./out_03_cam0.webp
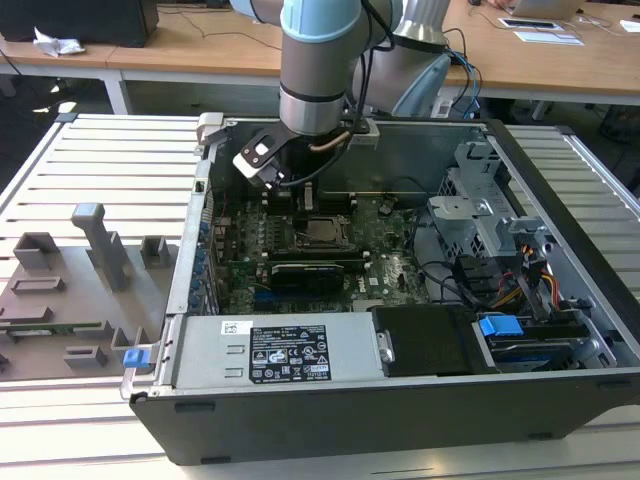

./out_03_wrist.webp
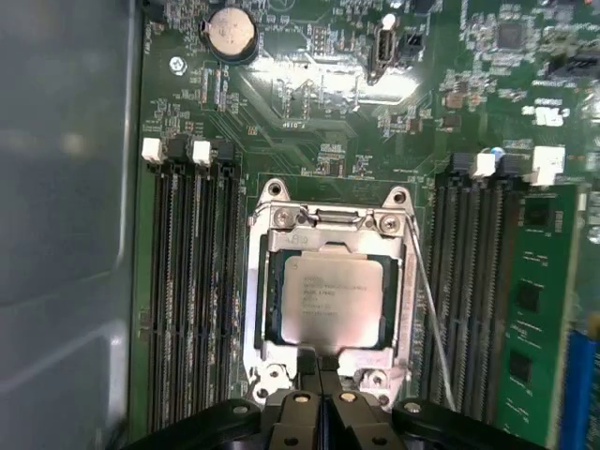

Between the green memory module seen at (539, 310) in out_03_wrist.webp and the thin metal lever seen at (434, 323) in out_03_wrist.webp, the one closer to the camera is the green memory module.
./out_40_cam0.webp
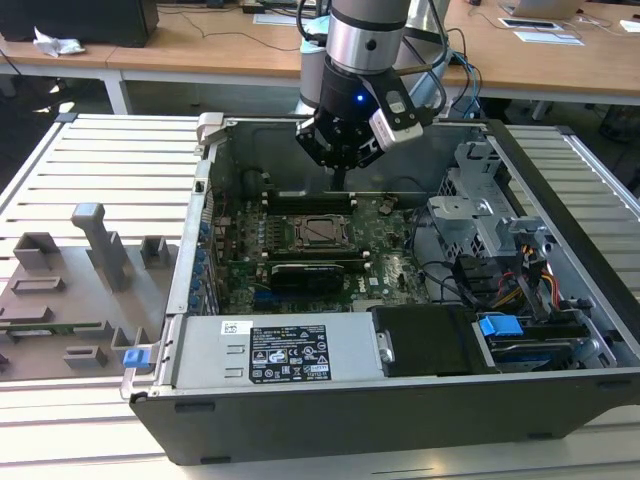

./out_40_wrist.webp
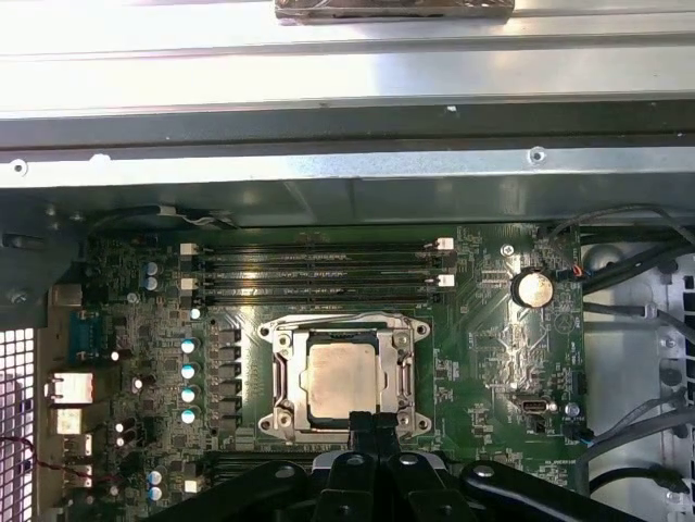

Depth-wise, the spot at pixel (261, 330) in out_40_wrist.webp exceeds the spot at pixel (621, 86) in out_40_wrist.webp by 0.14m.
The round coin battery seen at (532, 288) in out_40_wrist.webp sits 0.25m from the camera.
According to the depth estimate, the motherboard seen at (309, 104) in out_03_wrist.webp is 0.17m from the camera.
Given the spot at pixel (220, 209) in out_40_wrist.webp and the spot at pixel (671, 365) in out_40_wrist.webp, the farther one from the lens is the spot at pixel (671, 365) in out_40_wrist.webp.
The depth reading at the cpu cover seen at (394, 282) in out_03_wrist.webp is 0.16m.
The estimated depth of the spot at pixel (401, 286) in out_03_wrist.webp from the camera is 0.17m.
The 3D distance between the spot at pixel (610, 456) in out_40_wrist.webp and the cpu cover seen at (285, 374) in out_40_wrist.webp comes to 0.21m.
